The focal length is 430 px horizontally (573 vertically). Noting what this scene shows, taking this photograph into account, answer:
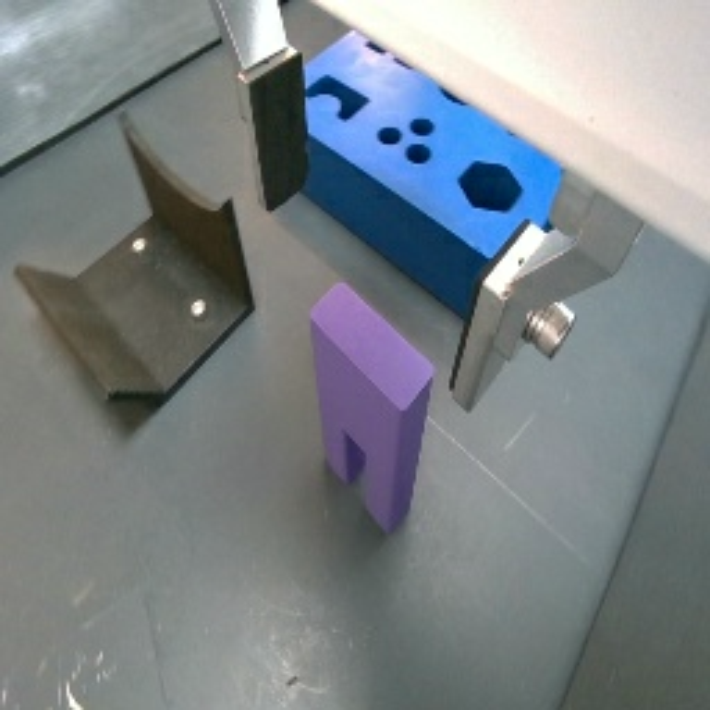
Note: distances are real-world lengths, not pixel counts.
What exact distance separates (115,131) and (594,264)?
1.516 feet

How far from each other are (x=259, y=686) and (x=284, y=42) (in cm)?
20.8

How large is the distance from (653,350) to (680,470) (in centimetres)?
7.9

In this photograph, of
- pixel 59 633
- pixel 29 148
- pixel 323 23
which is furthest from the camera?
pixel 323 23

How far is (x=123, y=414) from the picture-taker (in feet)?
0.911

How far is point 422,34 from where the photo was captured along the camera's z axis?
8.2 cm

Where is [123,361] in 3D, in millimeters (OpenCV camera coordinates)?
(-142, 3, 274)

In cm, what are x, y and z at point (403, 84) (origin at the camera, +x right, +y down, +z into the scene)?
(4.7, -16.8, 35.5)

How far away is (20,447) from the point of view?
0.881 feet

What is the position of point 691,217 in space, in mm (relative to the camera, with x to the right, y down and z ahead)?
(49, -15, 61)

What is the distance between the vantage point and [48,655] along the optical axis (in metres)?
0.215

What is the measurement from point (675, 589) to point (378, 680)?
14.0 cm

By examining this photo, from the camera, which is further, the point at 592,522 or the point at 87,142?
the point at 87,142

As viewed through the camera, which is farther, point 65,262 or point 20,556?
point 65,262

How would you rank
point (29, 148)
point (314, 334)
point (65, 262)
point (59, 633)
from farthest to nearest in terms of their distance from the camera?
1. point (29, 148)
2. point (65, 262)
3. point (59, 633)
4. point (314, 334)

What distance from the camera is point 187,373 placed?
286 millimetres

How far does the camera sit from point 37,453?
0.873 feet

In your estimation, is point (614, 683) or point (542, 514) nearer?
point (614, 683)

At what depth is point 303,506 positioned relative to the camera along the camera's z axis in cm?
24.8

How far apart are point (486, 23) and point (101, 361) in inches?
10.13

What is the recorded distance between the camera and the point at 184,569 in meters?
0.233

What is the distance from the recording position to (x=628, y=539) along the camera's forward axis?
8.95 inches

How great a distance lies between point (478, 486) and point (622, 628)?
82mm
